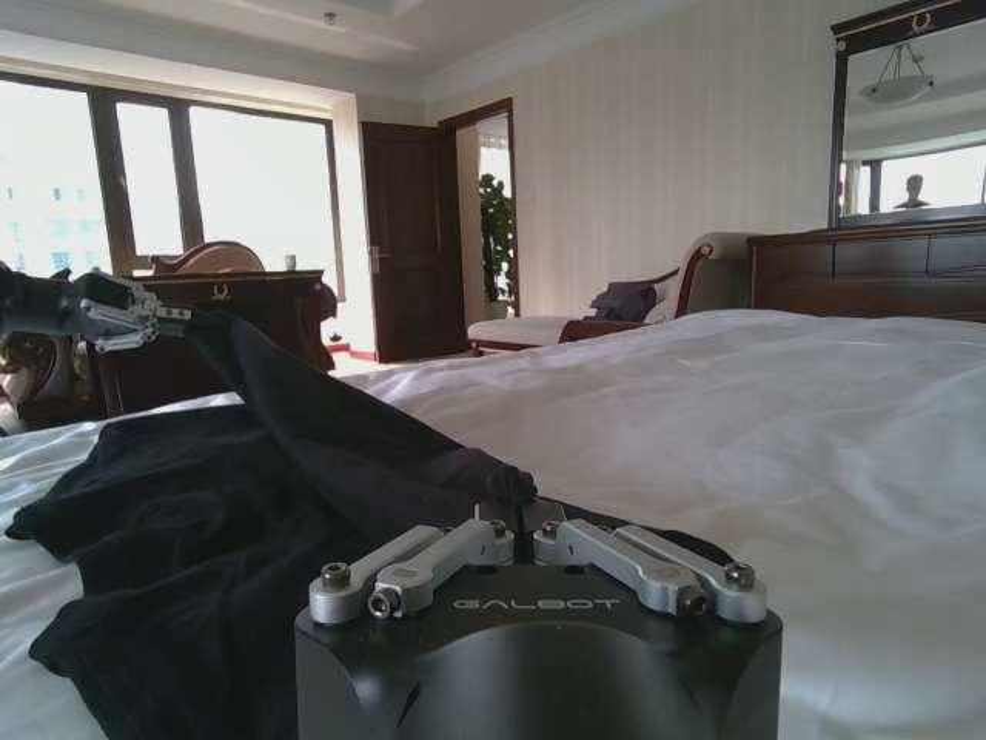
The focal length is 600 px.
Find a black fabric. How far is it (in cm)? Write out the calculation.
Pixel: (624, 301)
Opposite edges: (592, 302), (655, 302)
Size in pixels = 655 - 592 = 63 px
Real size ≈ 38.4 cm
Distance = focal length * real size / size in pixels = 600 * 38.4 / 63 = 365.7 cm
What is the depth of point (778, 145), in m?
3.23
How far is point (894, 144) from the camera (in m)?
2.81
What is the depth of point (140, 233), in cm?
486.2
